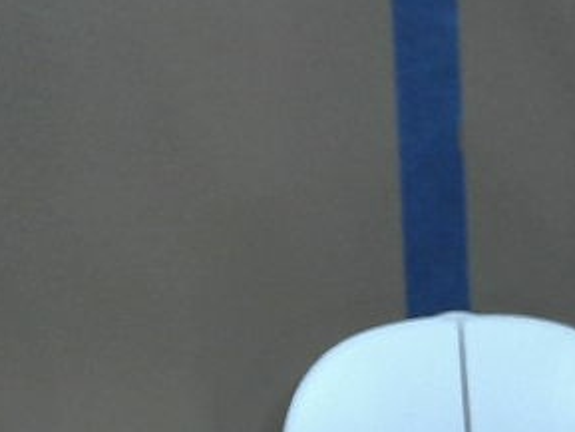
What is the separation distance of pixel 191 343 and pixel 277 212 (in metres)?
0.027

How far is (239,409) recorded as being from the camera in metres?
0.159

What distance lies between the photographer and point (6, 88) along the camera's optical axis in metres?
0.158

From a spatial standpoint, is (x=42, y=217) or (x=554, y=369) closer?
(x=554, y=369)

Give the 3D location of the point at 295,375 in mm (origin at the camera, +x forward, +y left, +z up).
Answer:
(157, -1, -27)

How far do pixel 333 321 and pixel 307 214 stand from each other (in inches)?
0.73

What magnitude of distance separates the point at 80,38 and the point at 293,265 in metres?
0.052

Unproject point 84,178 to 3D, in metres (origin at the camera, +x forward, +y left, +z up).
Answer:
(0.158, 0.034, 0.006)

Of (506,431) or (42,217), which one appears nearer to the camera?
(506,431)

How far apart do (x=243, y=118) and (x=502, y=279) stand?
1.96 inches

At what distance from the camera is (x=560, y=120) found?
0.144 meters

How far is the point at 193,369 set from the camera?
0.159 metres

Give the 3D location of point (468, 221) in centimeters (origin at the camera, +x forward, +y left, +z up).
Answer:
(14.8, -2.9, -0.1)

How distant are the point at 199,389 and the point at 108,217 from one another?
0.033 m

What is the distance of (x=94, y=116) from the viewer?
0.156 metres

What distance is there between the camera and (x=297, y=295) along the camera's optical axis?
0.155 meters

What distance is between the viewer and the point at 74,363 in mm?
162

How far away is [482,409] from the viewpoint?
134 millimetres

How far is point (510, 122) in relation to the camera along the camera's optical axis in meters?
0.145
